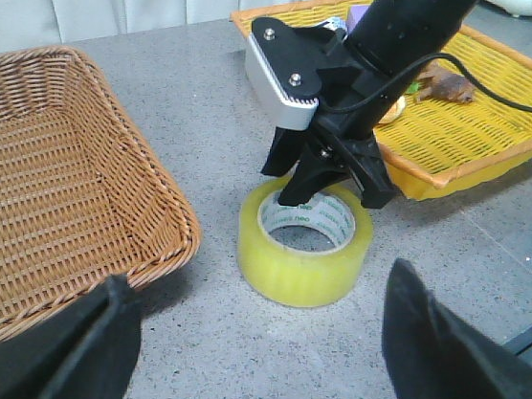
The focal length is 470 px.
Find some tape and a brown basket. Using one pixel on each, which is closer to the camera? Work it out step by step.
Tape: at (288, 276), depth ≈ 36.1 cm
Brown basket: at (74, 204), depth ≈ 42.9 cm
Comparison: 36.1 < 42.9
Closer to the camera: tape
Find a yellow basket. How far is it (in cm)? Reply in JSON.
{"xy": [443, 147], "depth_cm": 53.8}
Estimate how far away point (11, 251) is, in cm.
38.6
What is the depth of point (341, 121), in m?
0.312
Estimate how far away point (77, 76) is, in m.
0.507
